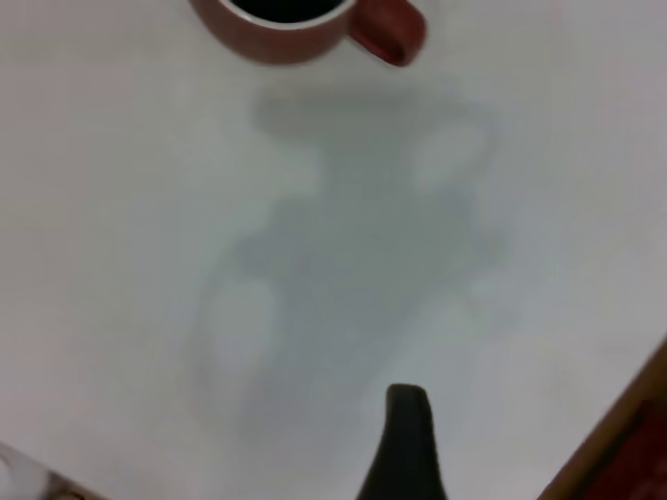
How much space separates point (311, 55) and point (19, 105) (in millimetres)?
158

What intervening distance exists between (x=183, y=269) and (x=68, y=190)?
76 mm

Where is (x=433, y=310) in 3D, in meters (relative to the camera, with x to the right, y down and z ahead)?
(0.066, 0.035, 0.396)

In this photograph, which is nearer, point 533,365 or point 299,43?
point 299,43

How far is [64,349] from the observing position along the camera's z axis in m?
0.365

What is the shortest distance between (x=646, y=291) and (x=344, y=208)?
0.208 metres

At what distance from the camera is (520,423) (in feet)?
1.377

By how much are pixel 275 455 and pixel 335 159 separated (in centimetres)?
18.7

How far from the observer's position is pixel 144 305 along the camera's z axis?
14.48 inches

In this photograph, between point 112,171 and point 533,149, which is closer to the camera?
point 112,171

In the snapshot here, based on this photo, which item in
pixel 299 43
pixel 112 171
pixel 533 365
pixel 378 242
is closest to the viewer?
pixel 299 43

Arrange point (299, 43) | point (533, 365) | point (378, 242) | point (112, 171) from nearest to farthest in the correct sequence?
point (299, 43) → point (112, 171) → point (378, 242) → point (533, 365)

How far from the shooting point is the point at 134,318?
368 millimetres

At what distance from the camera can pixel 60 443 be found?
37.4 centimetres

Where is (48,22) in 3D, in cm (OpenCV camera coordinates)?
(-14.7, -12.3, 33.7)

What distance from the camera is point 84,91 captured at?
34.5 cm

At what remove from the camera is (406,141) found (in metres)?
0.376

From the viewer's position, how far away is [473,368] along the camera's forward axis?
40.8 centimetres

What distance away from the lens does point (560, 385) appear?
1.376 feet

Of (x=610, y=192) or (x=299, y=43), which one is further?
(x=610, y=192)

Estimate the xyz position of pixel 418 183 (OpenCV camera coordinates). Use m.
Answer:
(0.055, -0.043, 0.382)

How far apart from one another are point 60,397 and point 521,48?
13.31 inches

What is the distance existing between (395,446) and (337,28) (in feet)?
0.795
